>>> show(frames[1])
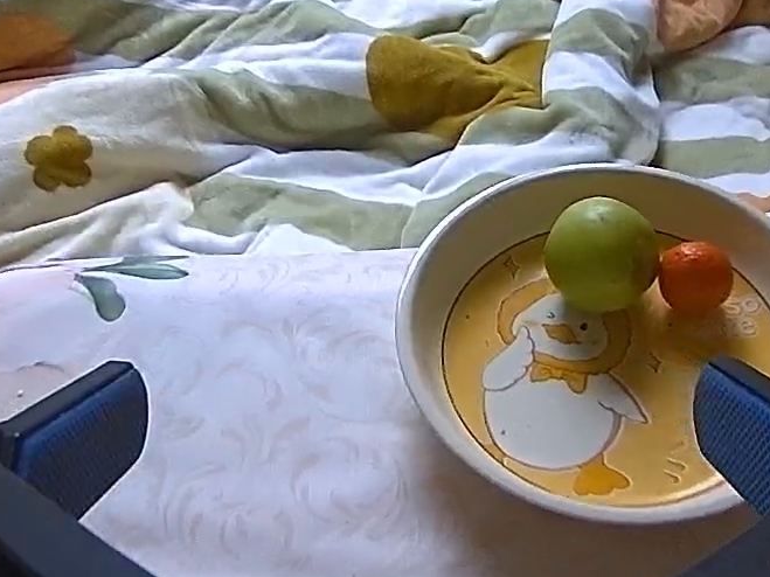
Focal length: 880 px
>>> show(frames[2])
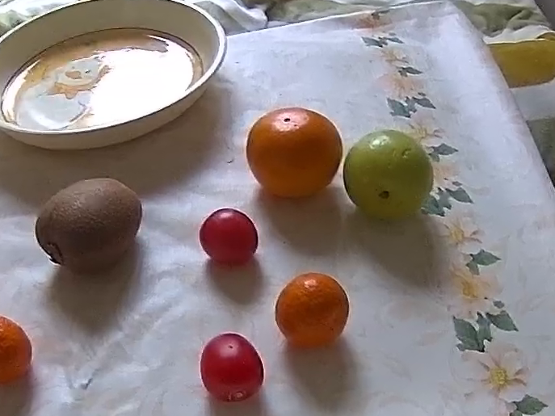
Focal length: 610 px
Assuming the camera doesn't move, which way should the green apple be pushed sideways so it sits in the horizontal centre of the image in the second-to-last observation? left
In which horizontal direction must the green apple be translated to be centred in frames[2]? left
